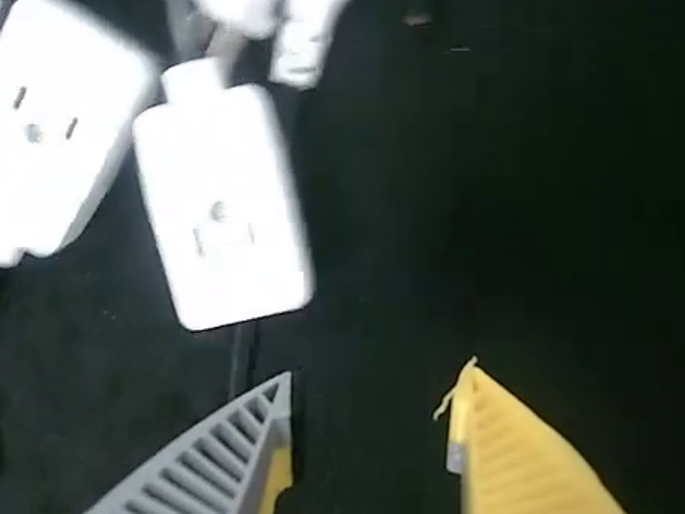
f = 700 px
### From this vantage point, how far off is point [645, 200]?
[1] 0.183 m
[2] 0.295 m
[1] 0.183 m

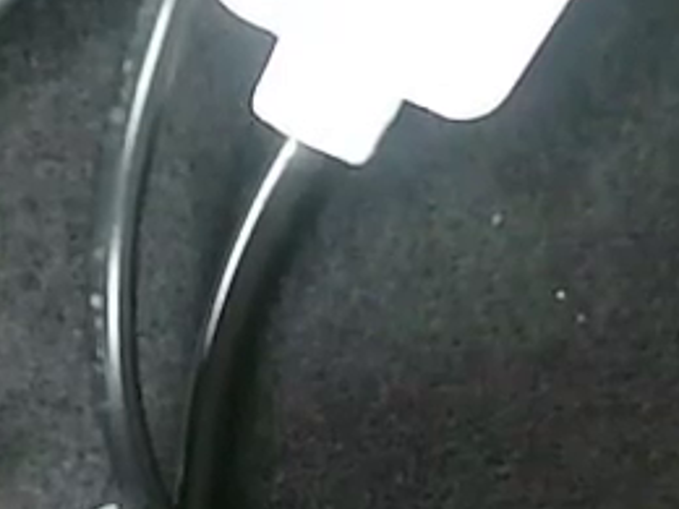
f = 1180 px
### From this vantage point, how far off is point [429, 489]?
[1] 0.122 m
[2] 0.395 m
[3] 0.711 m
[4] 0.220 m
[1] 0.122 m

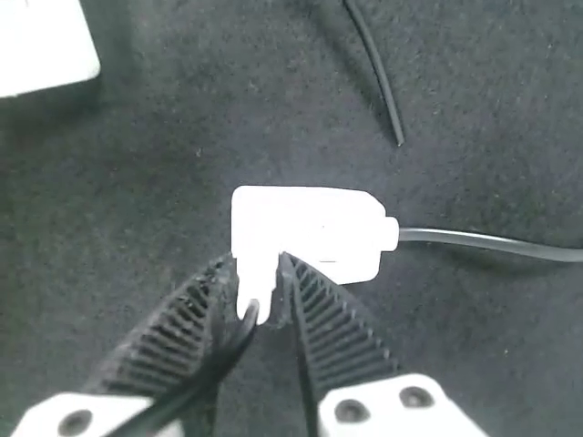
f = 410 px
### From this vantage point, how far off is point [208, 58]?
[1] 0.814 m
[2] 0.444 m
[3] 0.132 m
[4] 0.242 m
[3] 0.132 m

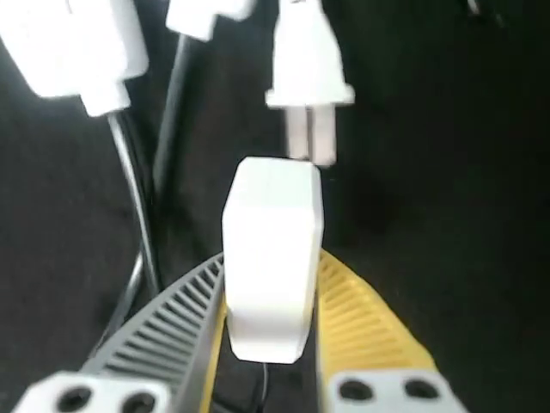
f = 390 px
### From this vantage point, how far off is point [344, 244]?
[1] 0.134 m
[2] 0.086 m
[1] 0.134 m

